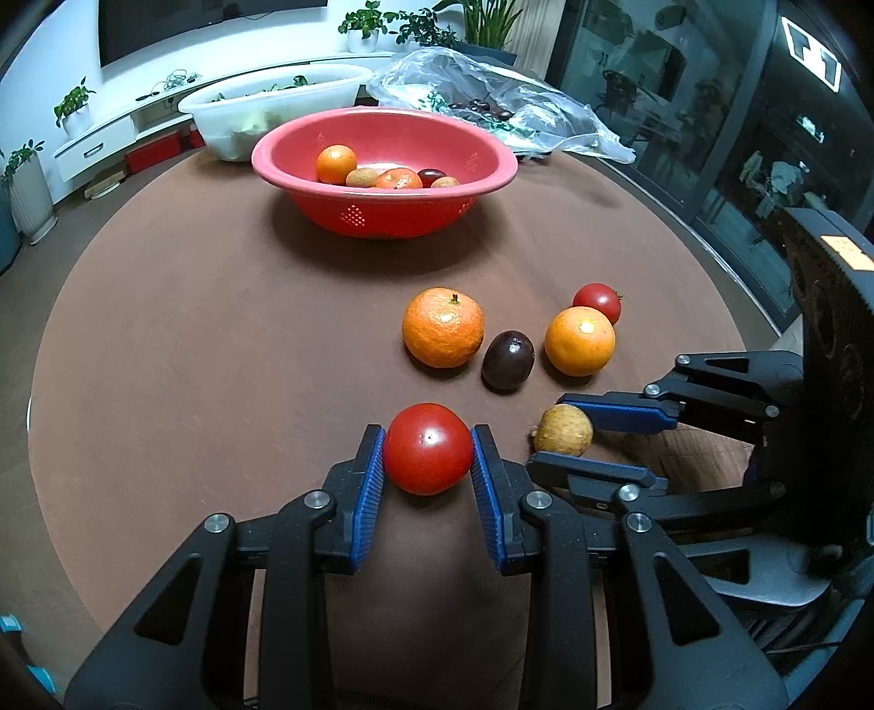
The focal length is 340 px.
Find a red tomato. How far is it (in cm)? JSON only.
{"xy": [429, 444], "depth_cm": 9.9}
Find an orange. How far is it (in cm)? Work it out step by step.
Position in the image: (444, 324)
Opposite edges: (402, 327), (483, 327)
Size in the image = 483 - 402 = 81 px
Physical size ≈ 3.8 cm
Depth = focal length × physical size / size in the image = 340 × 3.8 / 81 = 16.0 cm
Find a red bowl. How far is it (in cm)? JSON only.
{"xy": [387, 139], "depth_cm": 27.8}
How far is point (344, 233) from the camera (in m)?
0.209
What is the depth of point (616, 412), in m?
0.134
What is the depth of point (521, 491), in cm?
8.5
